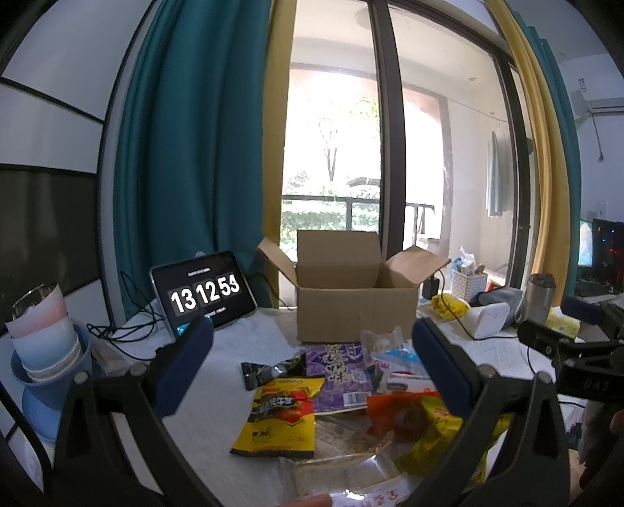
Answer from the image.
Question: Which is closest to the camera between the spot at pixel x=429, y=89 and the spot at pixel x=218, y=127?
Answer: the spot at pixel x=218, y=127

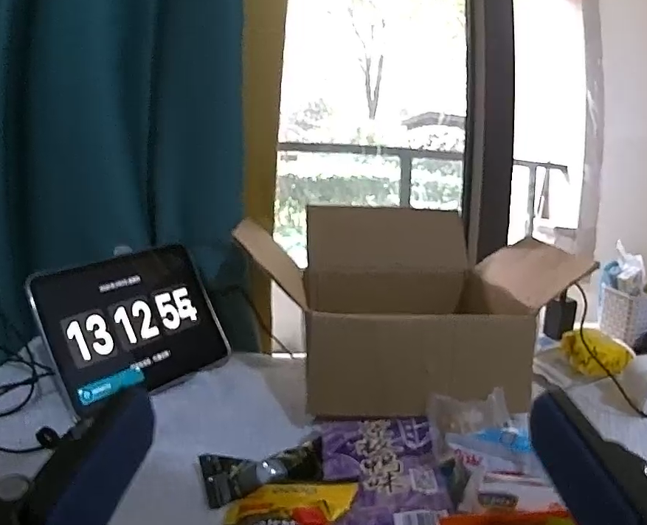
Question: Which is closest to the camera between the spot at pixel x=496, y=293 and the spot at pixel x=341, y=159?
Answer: the spot at pixel x=496, y=293

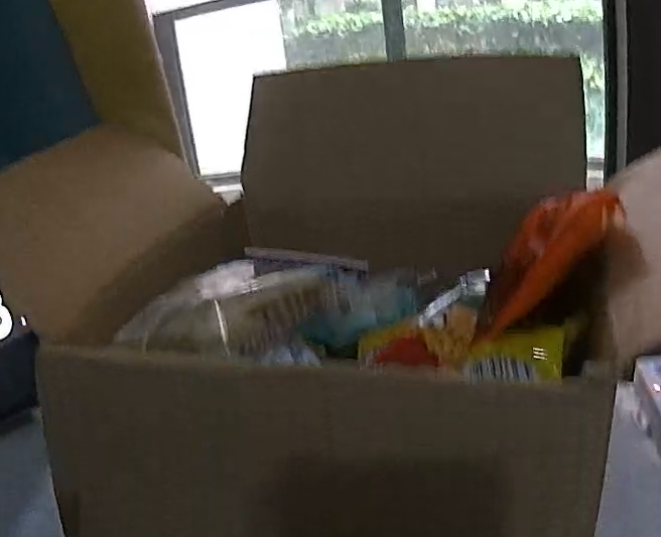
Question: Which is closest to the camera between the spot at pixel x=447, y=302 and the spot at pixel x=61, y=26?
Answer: the spot at pixel x=447, y=302

